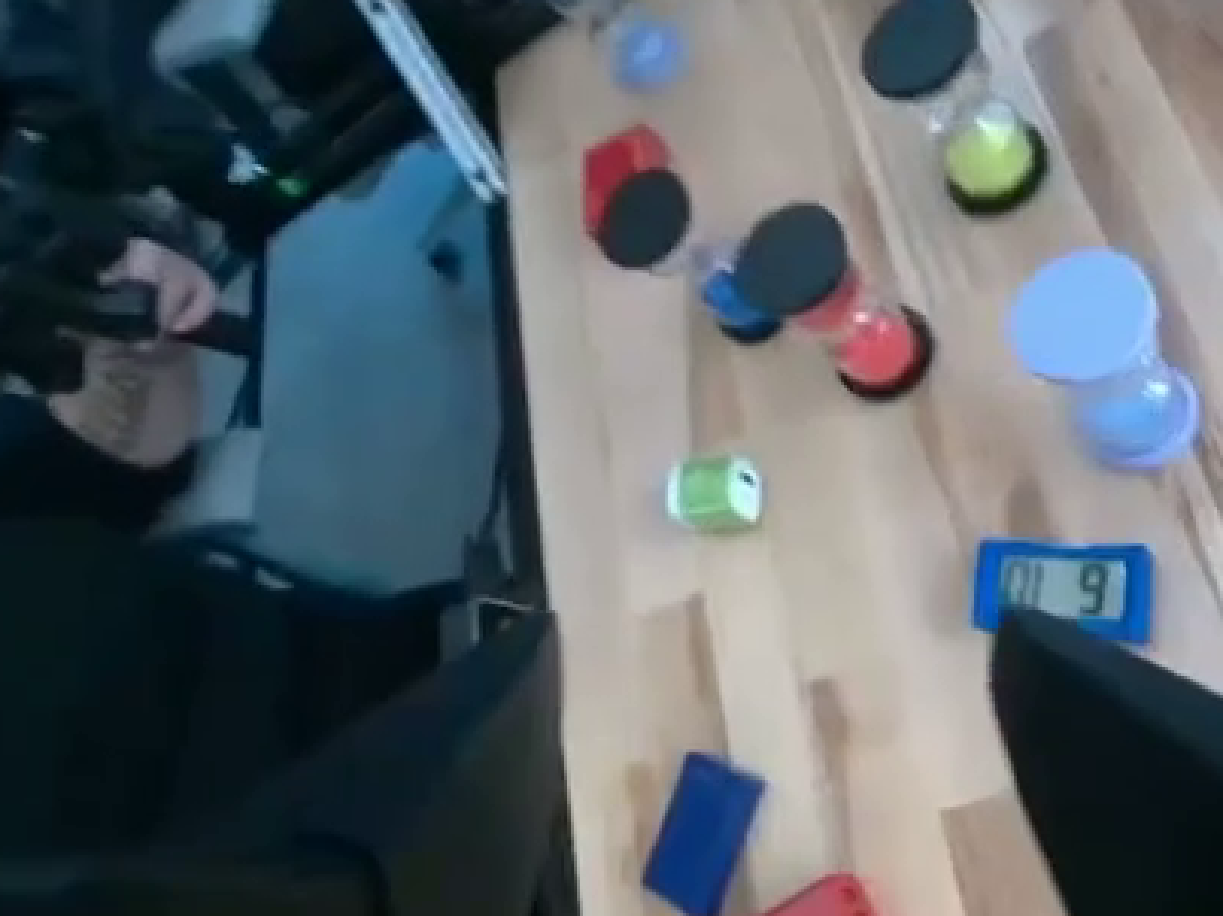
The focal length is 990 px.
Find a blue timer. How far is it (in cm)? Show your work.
Position in the image: (1084, 583)
Edges: (976, 586), (1152, 595)
Apparent size = sqrt((1152 - 976)^2 + (595 - 586)^2) = 176 px
Physical size: about 6.3 cm
Depth = focal length * physical size / apparent size = 990 * 6.3 / 176 = 35.4 cm
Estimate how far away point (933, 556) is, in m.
0.413
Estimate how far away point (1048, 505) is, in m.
0.391
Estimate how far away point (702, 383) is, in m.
0.509
